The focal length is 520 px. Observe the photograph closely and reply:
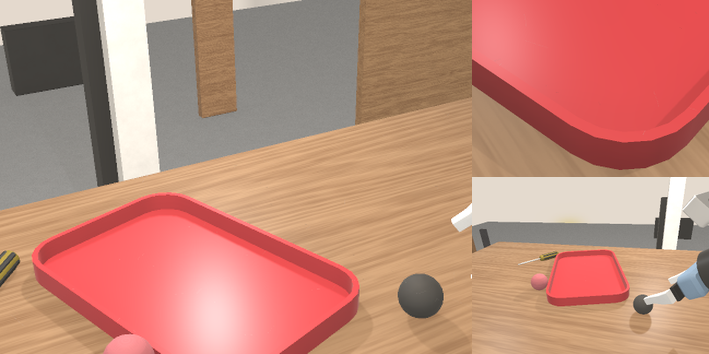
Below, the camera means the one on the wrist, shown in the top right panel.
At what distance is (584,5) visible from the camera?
1.028 feet

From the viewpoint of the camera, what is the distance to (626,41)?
294mm

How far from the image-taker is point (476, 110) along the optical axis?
262 millimetres

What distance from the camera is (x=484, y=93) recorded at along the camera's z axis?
27.0cm
